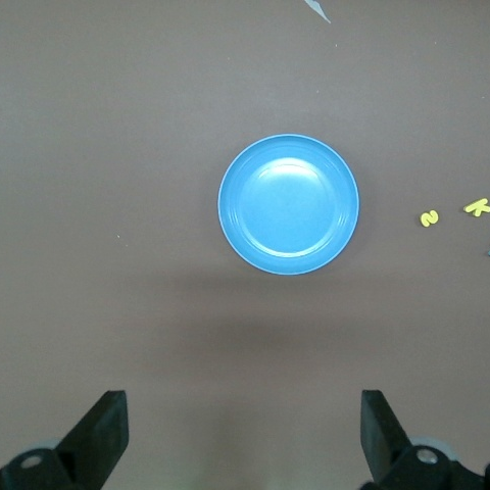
In its own frame, the gripper should go toward the blue plate seen at (x=289, y=191) by 1 in right and 4 in up.
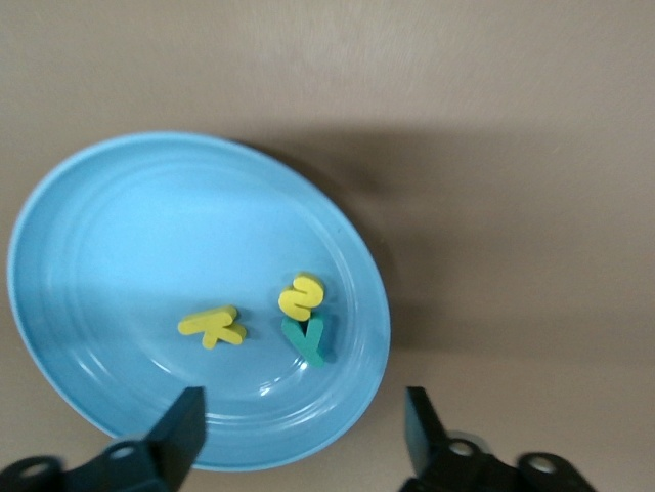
In its own frame, the gripper should go toward the blue plate seen at (x=150, y=230) by 3 in left and 3 in up.
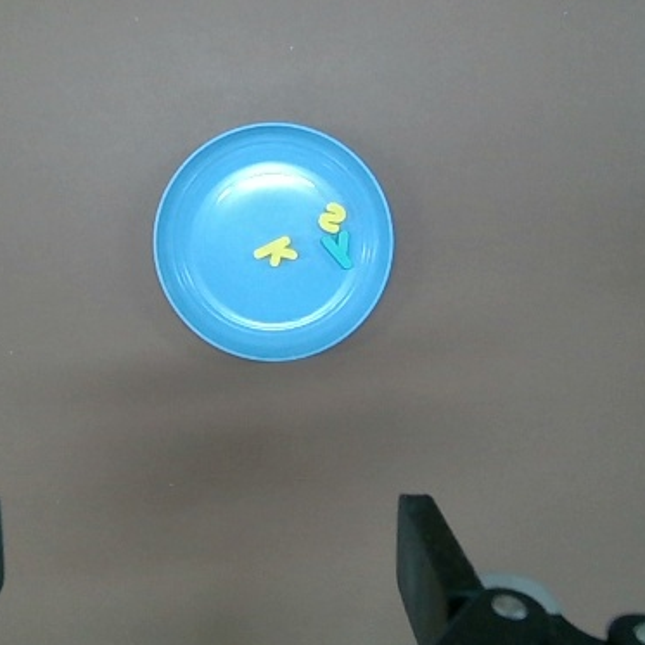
In its own frame, the gripper should go toward the blue plate seen at (x=275, y=218) by 1 in right and 2 in up.
